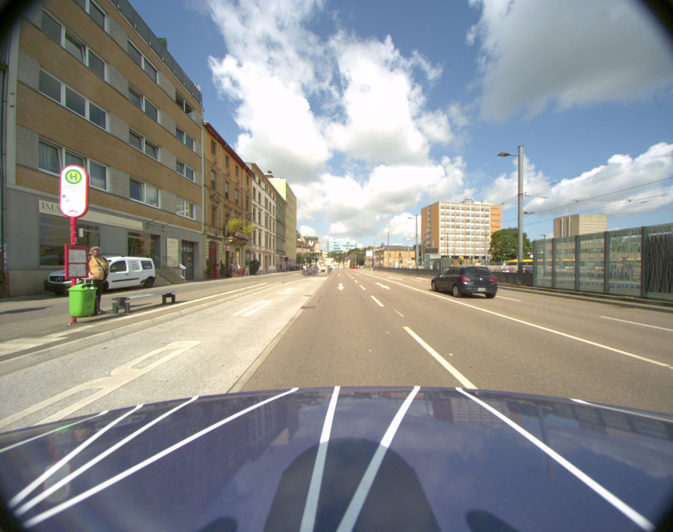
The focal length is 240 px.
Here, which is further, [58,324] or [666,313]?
[666,313]

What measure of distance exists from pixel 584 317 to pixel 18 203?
70.8 ft

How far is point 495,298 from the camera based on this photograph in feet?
29.8

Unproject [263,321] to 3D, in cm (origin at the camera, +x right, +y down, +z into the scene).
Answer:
(-222, 158, 704)

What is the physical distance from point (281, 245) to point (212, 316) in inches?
1881

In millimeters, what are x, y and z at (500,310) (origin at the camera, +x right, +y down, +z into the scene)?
(6005, 1518, 8709)

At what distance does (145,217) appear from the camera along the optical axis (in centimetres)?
1606

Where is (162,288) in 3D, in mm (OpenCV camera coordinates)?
(-10665, 1230, 14362)

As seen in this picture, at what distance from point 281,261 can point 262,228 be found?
15.6 meters

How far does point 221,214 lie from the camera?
25867 millimetres

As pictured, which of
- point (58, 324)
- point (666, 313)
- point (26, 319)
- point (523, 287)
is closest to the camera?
point (58, 324)

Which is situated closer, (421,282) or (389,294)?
(389,294)

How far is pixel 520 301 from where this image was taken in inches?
423

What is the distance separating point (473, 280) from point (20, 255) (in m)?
18.5

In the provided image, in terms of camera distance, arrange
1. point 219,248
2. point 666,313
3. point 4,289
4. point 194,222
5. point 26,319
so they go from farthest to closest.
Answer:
point 219,248
point 194,222
point 4,289
point 666,313
point 26,319

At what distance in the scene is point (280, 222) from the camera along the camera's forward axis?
52433 mm

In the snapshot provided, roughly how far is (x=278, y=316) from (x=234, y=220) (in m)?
22.3

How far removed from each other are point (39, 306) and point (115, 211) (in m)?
7.53

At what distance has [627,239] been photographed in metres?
9.16

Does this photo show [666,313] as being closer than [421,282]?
Yes

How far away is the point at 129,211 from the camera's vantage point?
48.5ft

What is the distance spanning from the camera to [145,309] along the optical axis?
800cm

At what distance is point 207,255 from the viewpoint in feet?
76.7
